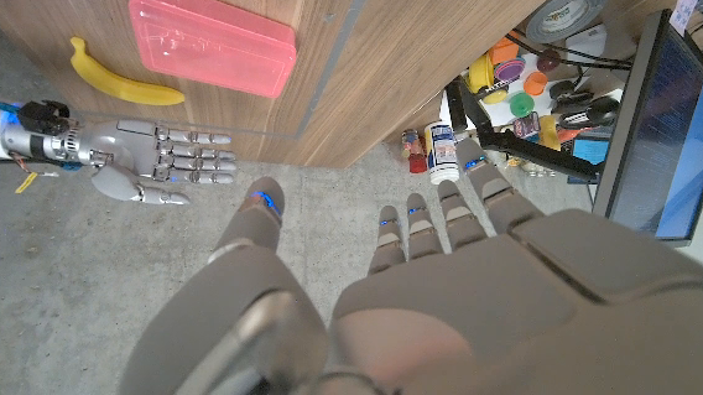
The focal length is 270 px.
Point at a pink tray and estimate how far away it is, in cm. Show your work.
Pixel: (207, 42)
Endpoints: (194, 79), (221, 2)
Size in the image = sqrt((221 - 194)^2 + (79 - 2)^2) = 82 px
True size ≈ 11.6 cm
Depth = focal length * true size / size in the image = 270 * 11.6 / 82 = 38.2 cm
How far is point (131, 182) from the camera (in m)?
0.40
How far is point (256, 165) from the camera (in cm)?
95.9
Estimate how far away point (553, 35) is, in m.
0.61
